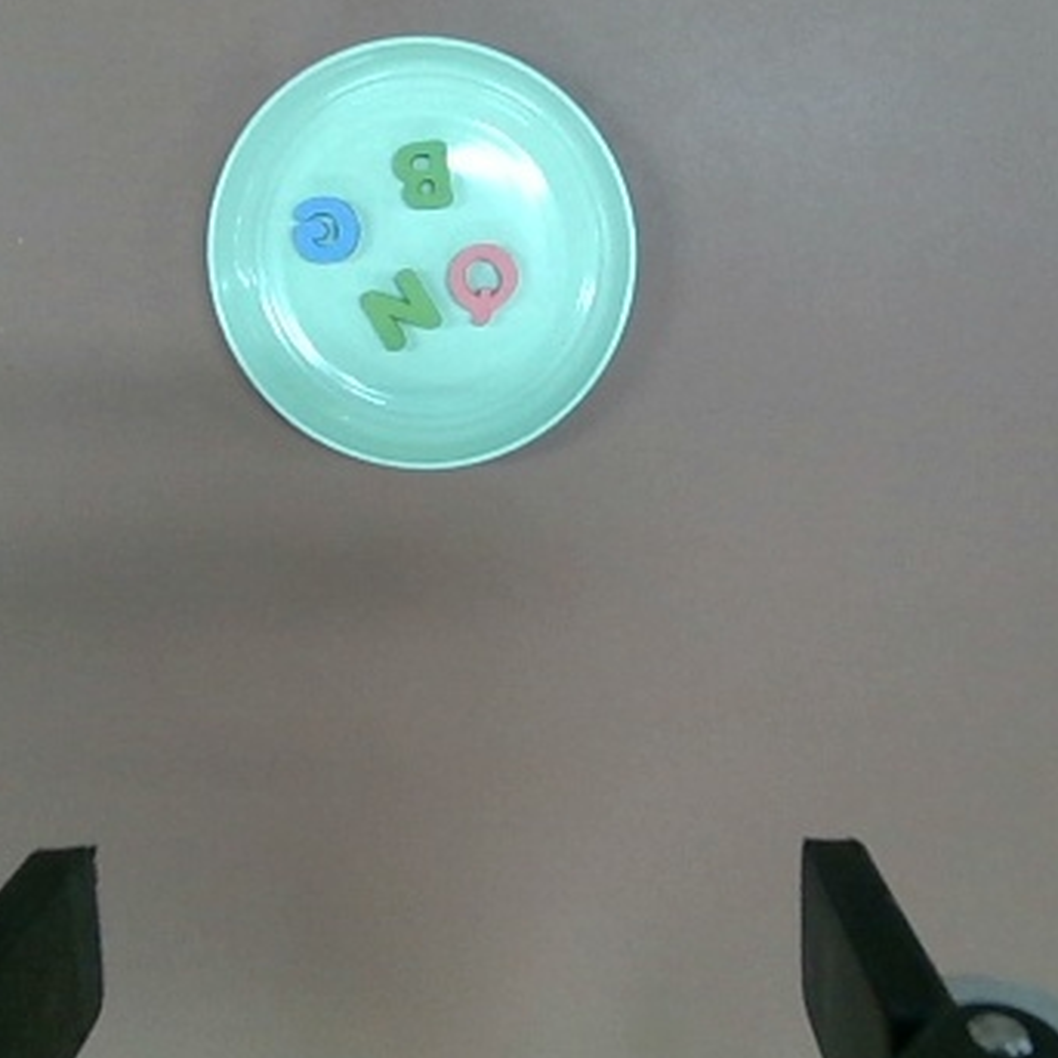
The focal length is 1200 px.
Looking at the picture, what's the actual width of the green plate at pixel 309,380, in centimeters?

19.9cm

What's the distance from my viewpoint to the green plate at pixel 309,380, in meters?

0.577m

